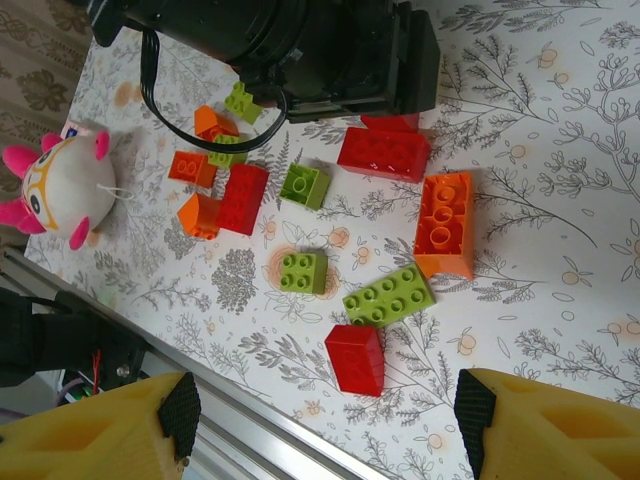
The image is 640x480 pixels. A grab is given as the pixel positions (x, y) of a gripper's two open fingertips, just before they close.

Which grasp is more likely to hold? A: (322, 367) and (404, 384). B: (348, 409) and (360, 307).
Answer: A

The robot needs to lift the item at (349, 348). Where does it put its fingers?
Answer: [[324, 352], [401, 359]]

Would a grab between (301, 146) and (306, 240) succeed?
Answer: Yes

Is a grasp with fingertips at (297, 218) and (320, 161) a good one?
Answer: Yes

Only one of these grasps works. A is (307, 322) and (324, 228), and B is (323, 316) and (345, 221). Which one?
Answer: A

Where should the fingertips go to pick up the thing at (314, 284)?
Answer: [[299, 320], [310, 229]]

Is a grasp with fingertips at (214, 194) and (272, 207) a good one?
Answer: No

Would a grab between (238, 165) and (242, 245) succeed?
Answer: No

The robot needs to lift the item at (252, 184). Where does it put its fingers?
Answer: [[236, 240], [251, 163]]

